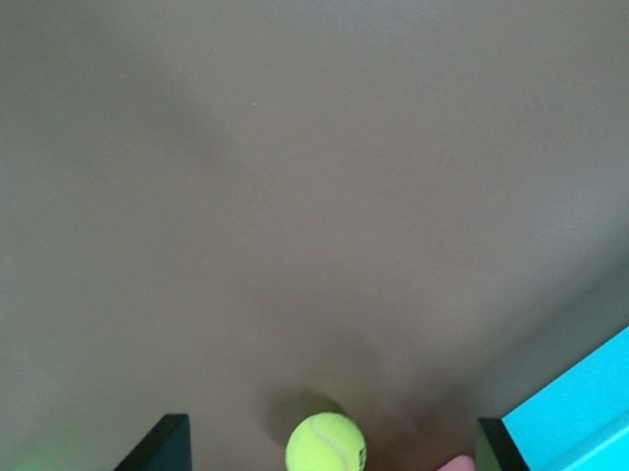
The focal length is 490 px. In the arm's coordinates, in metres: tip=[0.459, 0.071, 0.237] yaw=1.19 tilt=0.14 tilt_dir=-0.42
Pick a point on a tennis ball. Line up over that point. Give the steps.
Tennis ball: at (325, 450)
Going straight down, the gripper lands at: (354, 252)
Error right in the image ≈ -0.024 m
Error up in the image ≈ -0.145 m
Image right, in the arm's axes = (cos(yaw), sin(yaw)) = (cos(1.19), sin(1.19)) = (0.372, 0.928)
Image up, in the arm's axes = (-sin(yaw), cos(yaw)) = (-0.928, 0.372)
Move = error right · image right + error up · image up = -0.024 · (0.372, 0.928) + (-0.145) · (-0.928, 0.372) = (0.126, -0.076) m
Target = tip + move = (0.459, 0.071) + (0.126, -0.076) = (0.585, -0.005) m
Length of the move = √(0.126² + (-0.076)²) = 0.147 m
Lined up before moving (within 0.02 m)? 0.147 ≥ 0.02, so no
